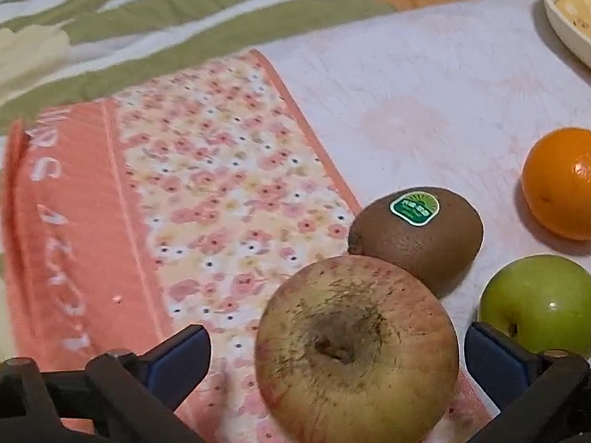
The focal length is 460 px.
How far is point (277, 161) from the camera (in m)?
0.251
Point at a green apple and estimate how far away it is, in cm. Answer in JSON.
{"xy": [541, 307], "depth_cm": 16.0}
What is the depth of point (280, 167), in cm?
24.9
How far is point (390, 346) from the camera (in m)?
0.137
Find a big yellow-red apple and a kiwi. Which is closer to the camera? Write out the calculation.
Big yellow-red apple: at (356, 356), depth ≈ 13.8 cm
Kiwi: at (418, 239), depth ≈ 18.4 cm
Compare the depths: 13.8 < 18.4
Answer: big yellow-red apple
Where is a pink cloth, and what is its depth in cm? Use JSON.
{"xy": [223, 209], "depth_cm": 23.3}
